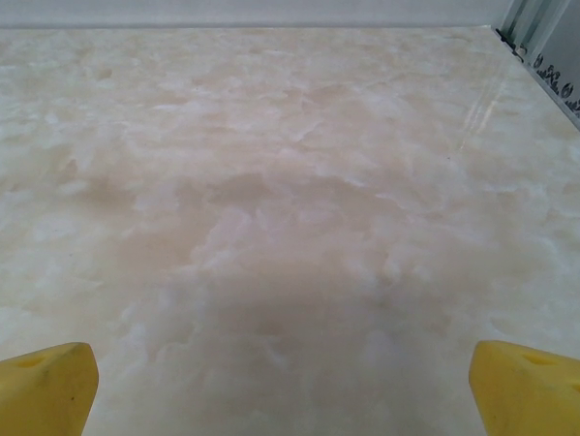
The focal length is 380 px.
Input: I'd like the distance from the camera to pixel (296, 325). Answer in inches.
Output: 7.2 in
Input: I'd like the distance from the camera to pixel (373, 422). Answer in inches.
Output: 6.2 in
Input: I'd like the distance from the camera to pixel (198, 56). Answer in inches.
Output: 13.4 in
Input: I'd like the distance from the camera to pixel (190, 202). Answer in inches.
Output: 9.0 in
Input: I'd like the distance from the camera to pixel (25, 106). Answer in inches.
Output: 11.1 in
Input: I'd like the distance from the camera to pixel (133, 158). Answer in inches.
Output: 9.9 in
Input: Give me the range from the camera to pixel (557, 350). Answer in inches.
Output: 7.1 in
Input: Kindly provide the distance between pixel (25, 106) and pixel (296, 325). Answer in inches.
Output: 10.5 in
